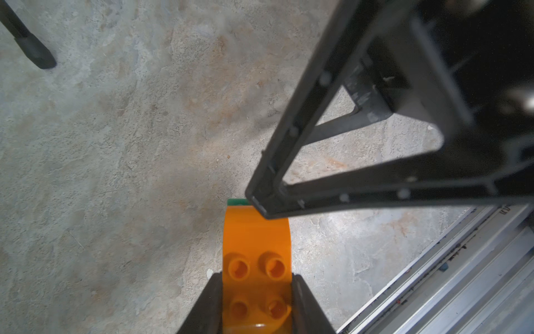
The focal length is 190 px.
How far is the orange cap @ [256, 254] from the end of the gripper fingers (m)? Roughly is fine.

0.03

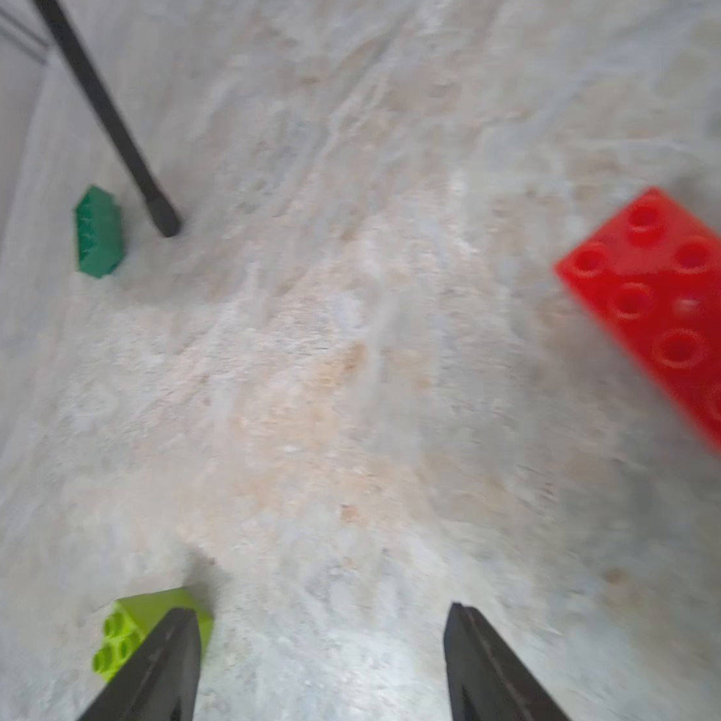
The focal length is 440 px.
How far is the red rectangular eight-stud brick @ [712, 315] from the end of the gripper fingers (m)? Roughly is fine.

0.12

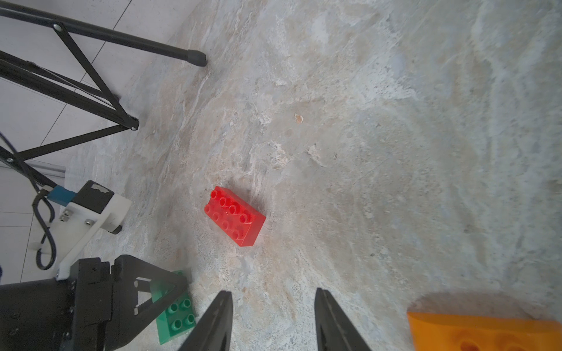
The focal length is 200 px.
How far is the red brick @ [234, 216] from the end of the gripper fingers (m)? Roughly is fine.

0.11

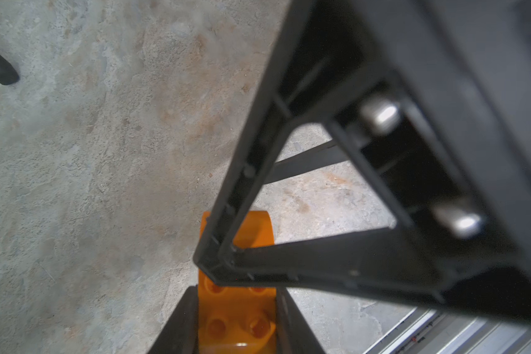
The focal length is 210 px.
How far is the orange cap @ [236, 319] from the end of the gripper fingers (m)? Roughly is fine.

0.02

